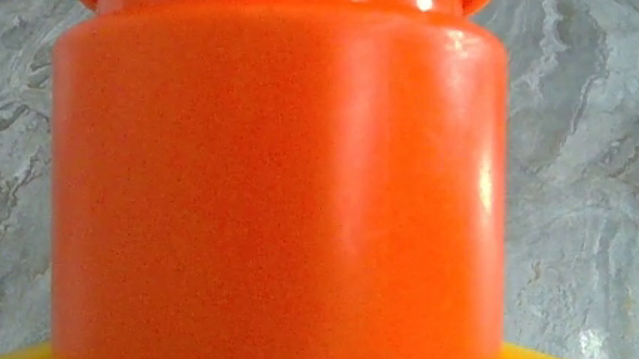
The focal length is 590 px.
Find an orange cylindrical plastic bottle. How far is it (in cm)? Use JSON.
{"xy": [280, 87], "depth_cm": 4.7}
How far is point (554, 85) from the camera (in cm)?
40.2
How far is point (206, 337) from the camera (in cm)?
4.8
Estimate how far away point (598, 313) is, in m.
0.30
